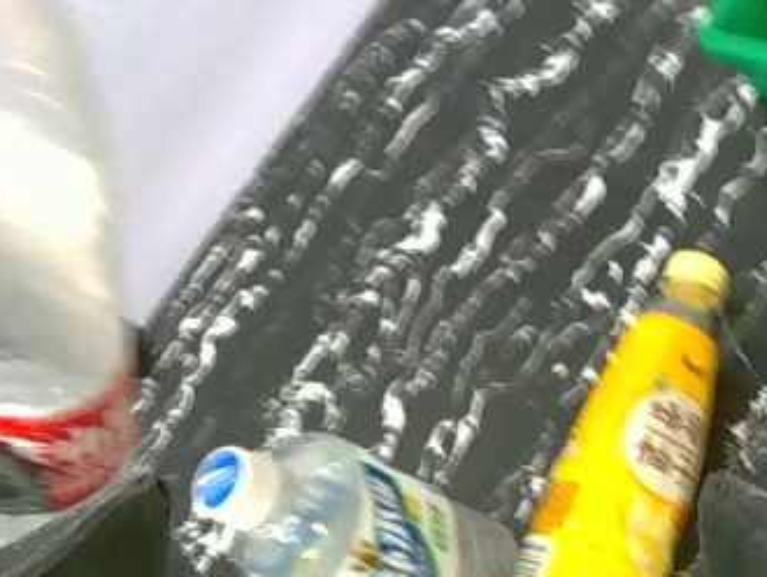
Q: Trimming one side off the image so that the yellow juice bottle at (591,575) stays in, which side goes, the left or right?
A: left
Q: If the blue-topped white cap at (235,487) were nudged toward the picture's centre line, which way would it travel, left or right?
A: right
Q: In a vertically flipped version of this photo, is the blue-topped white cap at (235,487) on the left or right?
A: left
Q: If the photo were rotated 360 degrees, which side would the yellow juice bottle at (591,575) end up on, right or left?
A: right
